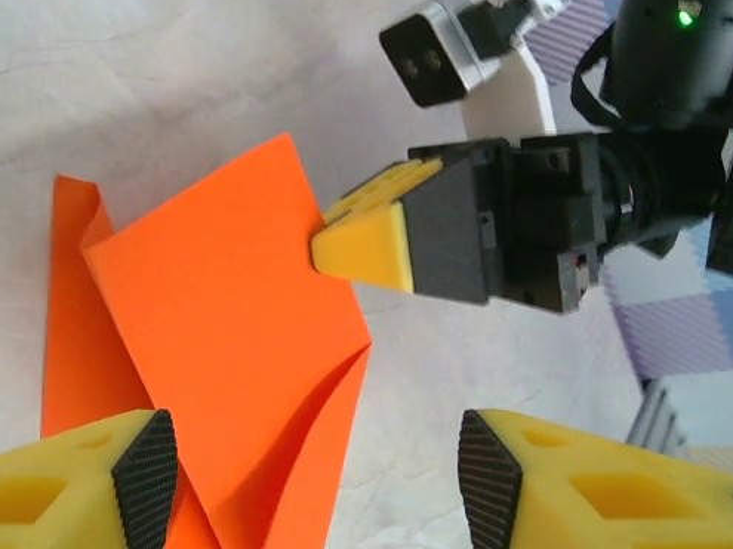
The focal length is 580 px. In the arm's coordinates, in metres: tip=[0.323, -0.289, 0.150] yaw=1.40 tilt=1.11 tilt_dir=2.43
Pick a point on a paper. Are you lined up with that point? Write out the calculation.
Paper: at (246, 342)
Spot straight below the gripper: (3, 458)
Error right in the image ~ 0.057 m
Error up in the image ~ 0.037 m
Image right, in the arm's axes = (cos(yaw), sin(yaw)) = (cos(1.40), sin(1.40)) = (0.170, 0.985)
Image up, in the arm's axes = (-sin(yaw), cos(yaw)) = (-0.985, 0.170)
Move = error right * image right + error up * image up = 0.057 * (0.170, 0.985) + 0.037 * (-0.985, 0.170) = (-0.027, 0.062) m
New position = tip + move = (0.323, -0.289) + (-0.027, 0.062) = (0.296, -0.227) m
Distance to move = sqrt((-0.027)**2 + 0.062**2) = 0.068 m
Lined up (within 0.02 m)? 0.068 >= 0.02, so no
